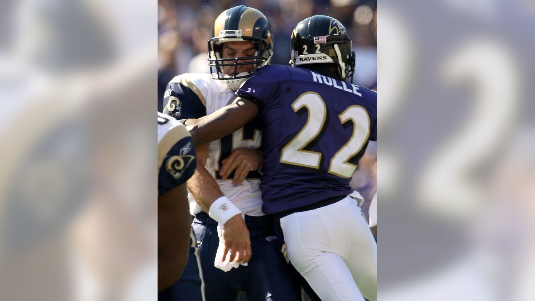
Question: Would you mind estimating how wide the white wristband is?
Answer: Roughly 0.09 m

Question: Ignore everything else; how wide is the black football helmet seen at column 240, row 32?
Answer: Roughly 0.24 m

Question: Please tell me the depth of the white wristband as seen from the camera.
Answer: Roughly 2.74 m

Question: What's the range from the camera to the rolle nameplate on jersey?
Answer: Roughly 3.00 m

